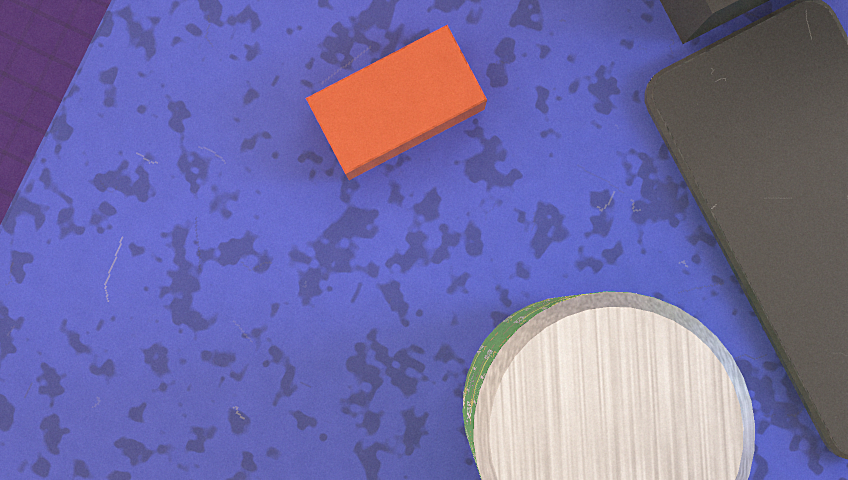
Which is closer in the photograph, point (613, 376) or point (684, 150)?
point (613, 376)

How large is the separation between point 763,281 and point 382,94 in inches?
5.57

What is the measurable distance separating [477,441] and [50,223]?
189 mm

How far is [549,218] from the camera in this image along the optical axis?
0.473 metres

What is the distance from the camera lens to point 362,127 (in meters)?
0.452

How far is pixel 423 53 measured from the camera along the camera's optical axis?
453 mm

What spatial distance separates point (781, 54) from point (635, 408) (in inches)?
6.49

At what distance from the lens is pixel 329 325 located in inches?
18.56

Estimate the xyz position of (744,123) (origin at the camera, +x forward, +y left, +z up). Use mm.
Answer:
(467, -108, 39)

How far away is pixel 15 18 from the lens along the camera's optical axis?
1394 millimetres

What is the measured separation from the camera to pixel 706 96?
18.40 inches

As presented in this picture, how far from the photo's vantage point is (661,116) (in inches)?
18.39

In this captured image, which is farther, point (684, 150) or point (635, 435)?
point (684, 150)

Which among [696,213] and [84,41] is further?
[84,41]

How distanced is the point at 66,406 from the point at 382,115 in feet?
0.479

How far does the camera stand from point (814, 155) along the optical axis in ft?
1.529

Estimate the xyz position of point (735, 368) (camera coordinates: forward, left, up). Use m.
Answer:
(0.364, -0.082, -0.034)
